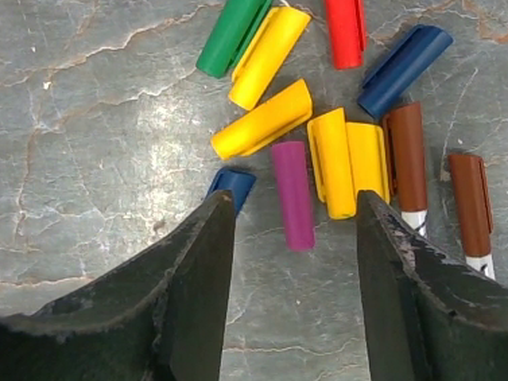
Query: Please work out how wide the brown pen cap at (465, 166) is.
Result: A grasp on the brown pen cap at (465, 166) requires a jaw opening of about 0.5 in.
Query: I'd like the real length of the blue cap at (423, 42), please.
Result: The overall length of the blue cap at (423, 42) works out to 1.6 in.
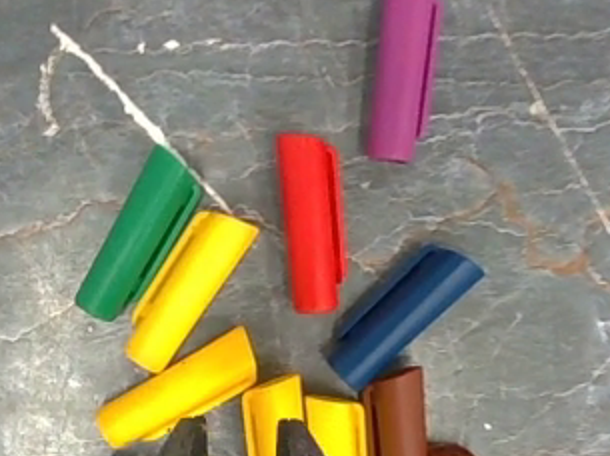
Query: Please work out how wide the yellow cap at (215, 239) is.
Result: A grasp on the yellow cap at (215, 239) requires a jaw opening of about 0.6 in.
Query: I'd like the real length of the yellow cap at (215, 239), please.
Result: The overall length of the yellow cap at (215, 239) works out to 1.6 in.
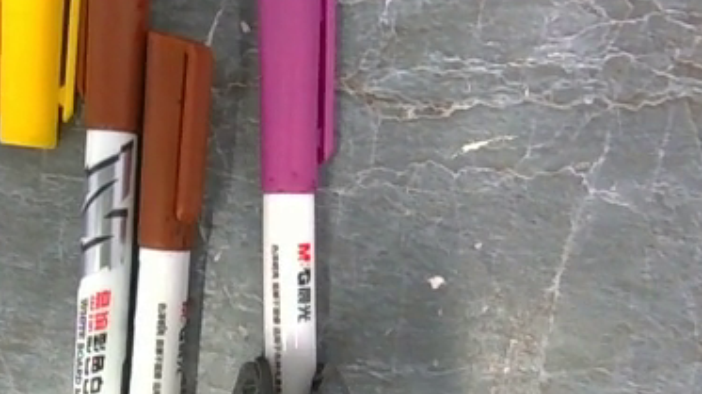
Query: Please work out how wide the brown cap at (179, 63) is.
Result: A grasp on the brown cap at (179, 63) requires a jaw opening of about 0.5 in.
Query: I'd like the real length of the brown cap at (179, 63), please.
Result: The overall length of the brown cap at (179, 63) works out to 1.5 in.
